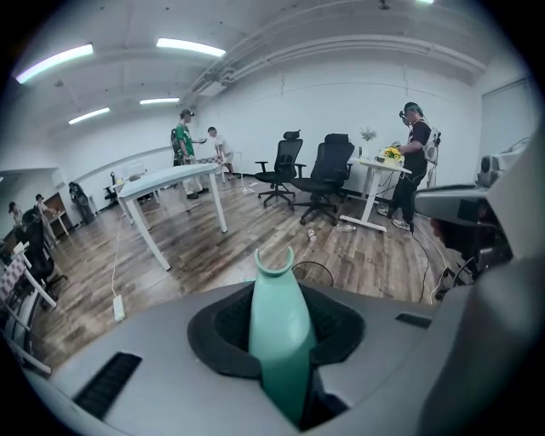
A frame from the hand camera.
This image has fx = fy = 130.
- 3D distance between the spot at (336, 226) and the spot at (350, 128): 1.85 meters
- distance camera to the spot at (365, 133): 1.05 meters
- the spot at (180, 263) depth estimate: 0.99 meters
- 3D dist the spot at (318, 140) to the spot at (365, 133): 1.36 meters
- estimated depth of the spot at (315, 206): 1.58 meters
- real distance the spot at (180, 263) to the spot at (315, 206): 1.62 meters
- camera-to-spot at (336, 226) distance: 1.41 meters
